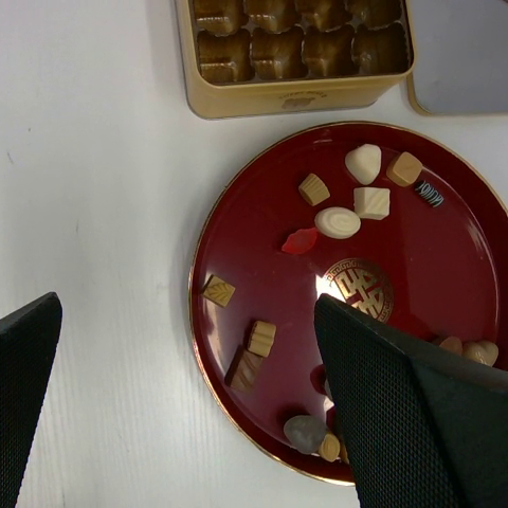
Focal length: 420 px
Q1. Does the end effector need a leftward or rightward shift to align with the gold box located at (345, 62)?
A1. right

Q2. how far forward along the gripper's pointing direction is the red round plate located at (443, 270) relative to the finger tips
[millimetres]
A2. 146

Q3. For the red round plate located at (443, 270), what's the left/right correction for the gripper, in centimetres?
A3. right 22.9

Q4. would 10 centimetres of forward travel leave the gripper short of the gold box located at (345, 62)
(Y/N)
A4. Y.

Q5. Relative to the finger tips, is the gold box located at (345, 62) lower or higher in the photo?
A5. Higher.

